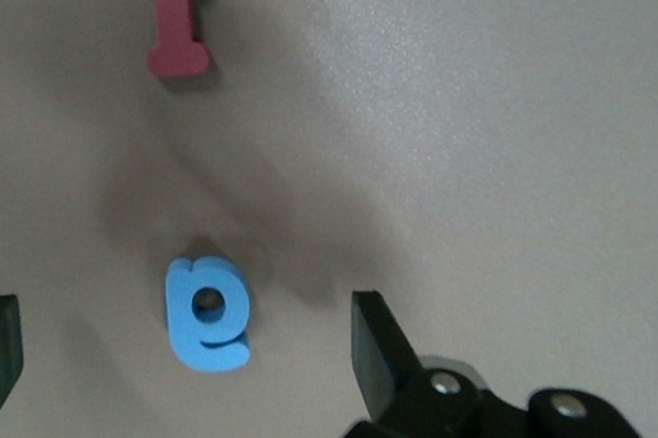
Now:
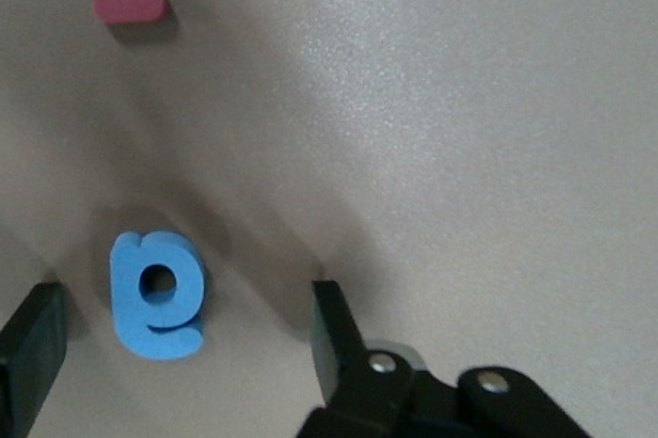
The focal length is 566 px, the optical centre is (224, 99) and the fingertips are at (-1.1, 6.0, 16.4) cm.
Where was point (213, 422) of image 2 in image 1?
[260, 426]
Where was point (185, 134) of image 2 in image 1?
[228, 169]
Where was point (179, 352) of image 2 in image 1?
[229, 365]
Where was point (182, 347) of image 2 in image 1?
[232, 360]
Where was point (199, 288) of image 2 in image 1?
[245, 307]
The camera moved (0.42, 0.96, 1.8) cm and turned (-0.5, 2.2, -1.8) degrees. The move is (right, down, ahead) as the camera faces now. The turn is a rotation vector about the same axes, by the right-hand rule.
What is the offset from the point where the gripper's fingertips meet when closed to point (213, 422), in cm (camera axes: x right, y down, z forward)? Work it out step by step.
In image 1: (260, 426)
Lens distortion: small
With the camera's turn undone = (260, 426) rotated by (0.5, -2.2, 1.8) degrees = (228, 420)
Disparity in x = 228 - 213 = 15 px
Pixels from centre = 228 - 224 = 4 px
Depth = (focal length * move right - pixels from centre * move ahead) / disparity = (566 * 0.42 - 4 * 1.8) / 15 = (237.72 - 7.2) / 15 = 230.52 / 15 = 15.4 cm
Right of the camera = (x - centre x) * depth / focal length = (213 - 224) * 15.4 / 566 = -0.3 cm
Down from the camera = (y - centre y) * depth / focal length = (422 - 99) * 15.4 / 566 = 8.8 cm
From the fingertips = (right, down, depth) - fingertips = (-0.3, 8.8, 15.4) - (-1.1, 6.0, 16.4) = (0.8, 2.8, -1.0) cm
If I closed now, would that point be between the fingertips? no
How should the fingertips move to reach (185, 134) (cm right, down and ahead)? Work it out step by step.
In image 1: (228, 169)
Lens distortion: small
With the camera's turn undone = (228, 169) rotated by (0.5, -2.2, 1.8) degrees = (204, 164)
Disparity in y = 164 - 134 = 30 px
Pixels from centre = 164 - 99 = 65 px
Depth = (focal length * move down - pixels from centre * move ahead) / disparity = (566 * 0.96 - 65 * 1.8) / 30 = (543.36 - 117) / 30 = 426.36 / 30 = 14.2 cm
Right of the camera = (x - centre x) * depth / focal length = (185 - 224) * 14.2 / 566 = -1.0 cm
Down from the camera = (y - centre y) * depth / focal length = (134 - 99) * 14.2 / 566 = 0.9 cm
From the fingertips = (right, down, depth) - fingertips = (-1.0, 0.9, 14.2) - (-1.1, 6.0, 16.4) = (0.1, -5.1, -2.2) cm
If I closed now, would that point be between the fingertips? no
